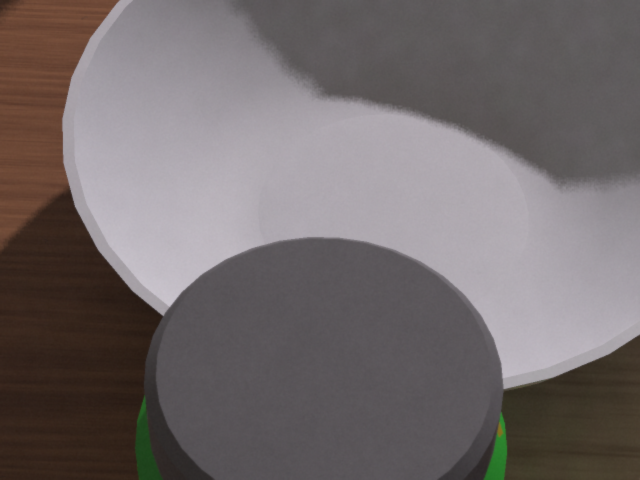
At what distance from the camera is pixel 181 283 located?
1.458 feet

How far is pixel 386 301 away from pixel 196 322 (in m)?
0.032

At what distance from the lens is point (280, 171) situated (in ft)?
1.611

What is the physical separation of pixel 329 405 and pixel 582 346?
172 millimetres

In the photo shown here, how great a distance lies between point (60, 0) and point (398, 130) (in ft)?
0.407

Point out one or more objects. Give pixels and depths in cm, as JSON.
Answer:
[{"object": "bowl", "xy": [377, 150], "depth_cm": 49.7}]

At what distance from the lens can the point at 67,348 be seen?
45.5 centimetres

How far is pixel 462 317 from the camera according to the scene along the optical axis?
27.5cm

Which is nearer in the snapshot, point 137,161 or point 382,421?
point 382,421

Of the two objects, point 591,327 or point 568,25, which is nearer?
point 591,327

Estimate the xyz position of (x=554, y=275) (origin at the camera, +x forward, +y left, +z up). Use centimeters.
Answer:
(46.7, -6.5, -1.0)

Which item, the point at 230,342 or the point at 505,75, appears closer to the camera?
the point at 230,342

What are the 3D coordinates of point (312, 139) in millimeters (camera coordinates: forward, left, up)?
(499, 2, 30)

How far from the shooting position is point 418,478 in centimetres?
25.5

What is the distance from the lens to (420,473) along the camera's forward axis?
10.08 inches

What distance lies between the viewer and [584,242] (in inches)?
18.55

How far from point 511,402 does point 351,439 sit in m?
0.192

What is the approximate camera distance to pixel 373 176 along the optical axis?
0.491 metres
